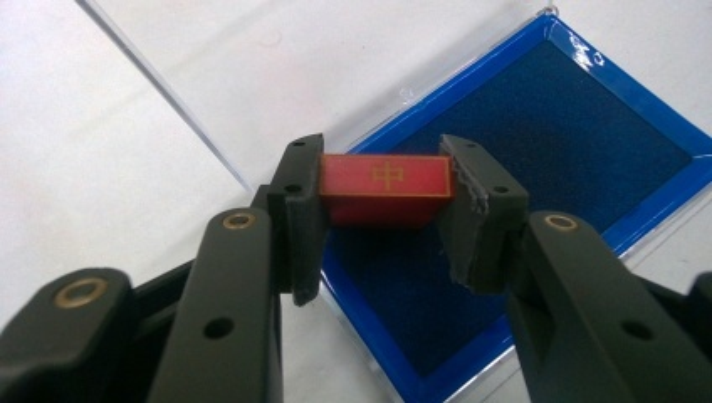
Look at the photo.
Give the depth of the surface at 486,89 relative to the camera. 13.6 centimetres
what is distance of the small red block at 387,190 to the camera 9.8 centimetres
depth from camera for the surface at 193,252 14.4 centimetres
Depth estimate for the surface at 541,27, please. 13.9 centimetres
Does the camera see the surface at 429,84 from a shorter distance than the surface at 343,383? no
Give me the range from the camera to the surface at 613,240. 11.4 centimetres
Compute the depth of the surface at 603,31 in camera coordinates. 15.6 centimetres
